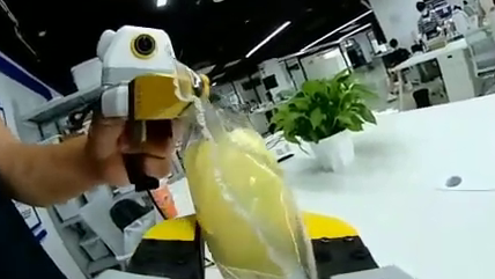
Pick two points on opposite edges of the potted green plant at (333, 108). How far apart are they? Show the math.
Actual size ≈ 26.7 cm
Opposite edges: (308, 143), (356, 80)
Apparent size = √((356 - 308)² + (143 - 80)²) = 79 px
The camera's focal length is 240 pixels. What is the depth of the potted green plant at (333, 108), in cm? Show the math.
Distance from the camera = focal length · actual size / apparent size = 240 · 26.7 / 79 = 81.1 cm
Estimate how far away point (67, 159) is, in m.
0.232
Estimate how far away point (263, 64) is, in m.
5.582
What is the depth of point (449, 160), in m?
0.466
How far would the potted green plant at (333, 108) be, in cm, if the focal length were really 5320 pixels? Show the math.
Distance from the camera = focal length · actual size / apparent size = 5320 · 26.7 / 79 = 1798.0 cm
